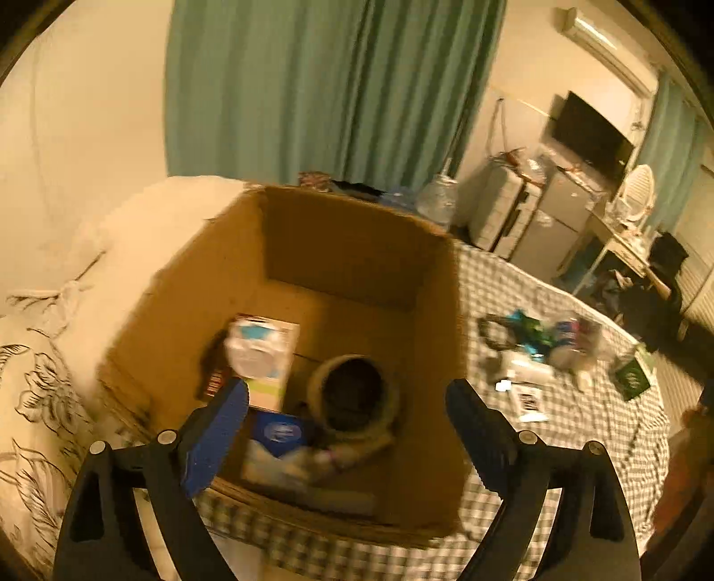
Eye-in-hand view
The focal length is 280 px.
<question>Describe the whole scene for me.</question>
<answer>The view looks between two dark gripper jaws into an open container holding several packages and a round object with a dark center. It sits on a bed-like surface with a checkered cloth, where more small items are scattered to the right. Behind it is a room with curtains, a fan on a table and a screen on the wall.</answer>
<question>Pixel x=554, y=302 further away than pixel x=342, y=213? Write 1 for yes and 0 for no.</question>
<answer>1</answer>
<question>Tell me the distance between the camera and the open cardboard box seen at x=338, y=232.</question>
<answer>29.2 cm</answer>
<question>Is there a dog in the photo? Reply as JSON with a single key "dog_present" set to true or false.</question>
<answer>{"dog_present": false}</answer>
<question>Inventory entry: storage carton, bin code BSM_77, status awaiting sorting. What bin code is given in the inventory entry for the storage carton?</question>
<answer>BSM_77</answer>
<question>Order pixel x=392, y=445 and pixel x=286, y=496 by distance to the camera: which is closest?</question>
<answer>Pixel x=286, y=496</answer>
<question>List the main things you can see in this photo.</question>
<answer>An open cardboard box with items in it, a checkered cloth with small items on it, green curtains, a white fan, a dark wall-mounted screen, an air conditioner and two gripper jaws.</answer>
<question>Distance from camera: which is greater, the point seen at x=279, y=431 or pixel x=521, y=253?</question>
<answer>Pixel x=521, y=253</answer>
